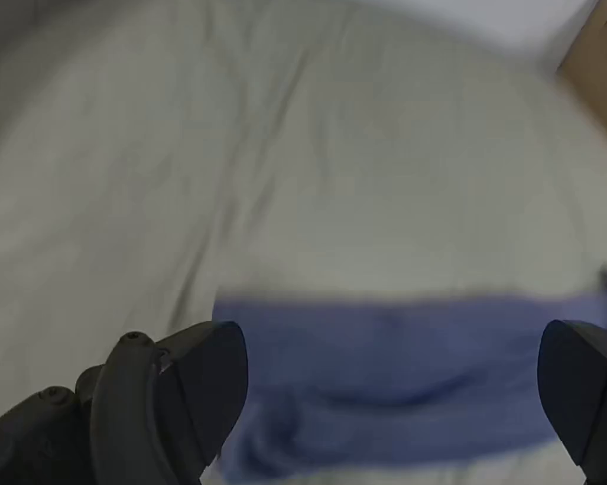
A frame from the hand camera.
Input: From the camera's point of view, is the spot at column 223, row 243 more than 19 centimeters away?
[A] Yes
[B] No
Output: A
